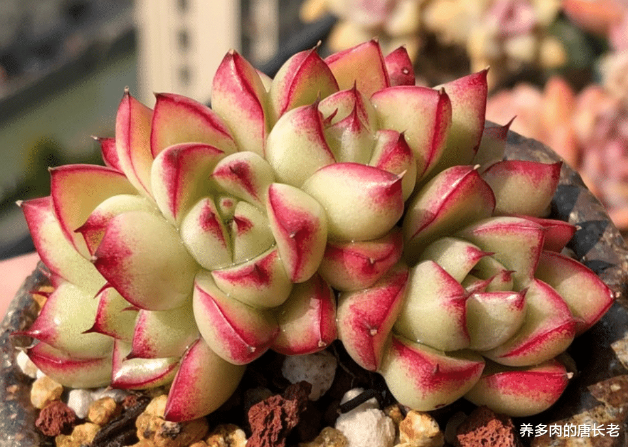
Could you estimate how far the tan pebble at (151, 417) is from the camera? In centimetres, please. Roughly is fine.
16 cm
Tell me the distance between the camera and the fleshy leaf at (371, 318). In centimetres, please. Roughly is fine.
14 cm
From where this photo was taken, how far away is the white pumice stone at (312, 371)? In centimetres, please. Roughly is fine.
16 cm
